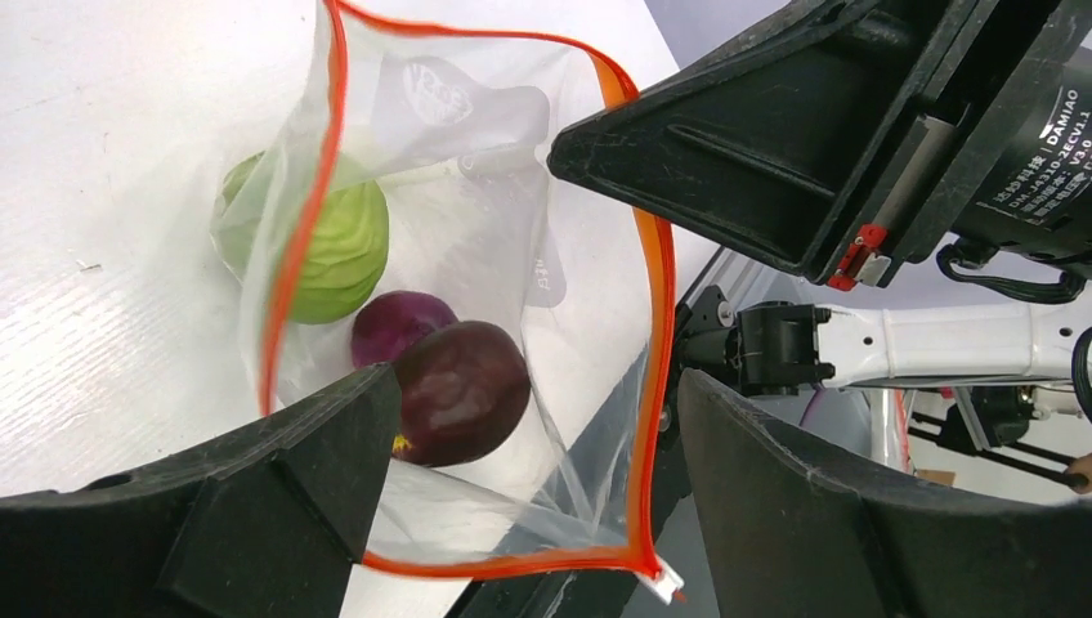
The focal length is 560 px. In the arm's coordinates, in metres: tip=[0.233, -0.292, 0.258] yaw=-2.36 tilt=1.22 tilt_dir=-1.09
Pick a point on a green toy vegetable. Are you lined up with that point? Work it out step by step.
Green toy vegetable: at (329, 246)
Spot straight below the gripper: (291, 412)
Offset right in the image ~ -0.007 m (measured parallel to the ground, though from here the point appears right of the landing spot)
Offset up in the image ~ 0.085 m
Image right, in the arm's axes = (cos(yaw), sin(yaw)) = (cos(-2.36), sin(-2.36)) = (-0.710, -0.704)
Image up, in the arm's axes = (-sin(yaw), cos(yaw)) = (0.704, -0.710)
Move = offset right * image right + offset up * image up = -0.007 * (-0.710, -0.704) + 0.085 * (0.704, -0.710) = (0.065, -0.055) m
Target = tip + move = (0.233, -0.292) + (0.065, -0.055) = (0.298, -0.347) m
Distance to move = sqrt(0.065**2 + (-0.055)**2) = 0.085 m
Lined up (within 0.02 m)? 0.085 >= 0.02, so no
